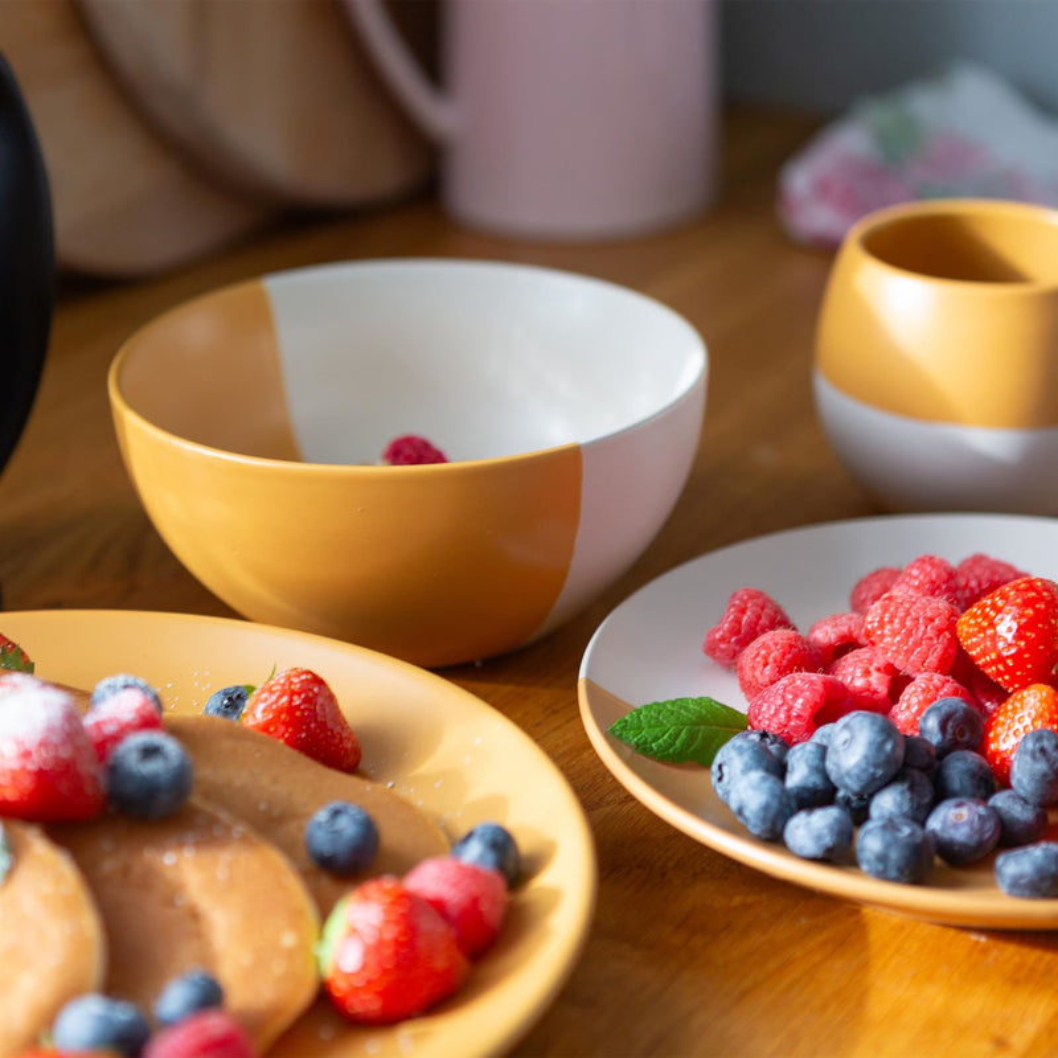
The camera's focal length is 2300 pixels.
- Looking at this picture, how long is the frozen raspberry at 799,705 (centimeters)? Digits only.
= 2.3
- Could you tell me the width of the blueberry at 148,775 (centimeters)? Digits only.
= 1.6
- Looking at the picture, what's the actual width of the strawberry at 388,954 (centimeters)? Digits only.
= 2.6
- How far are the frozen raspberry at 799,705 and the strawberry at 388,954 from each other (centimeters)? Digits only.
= 12.5
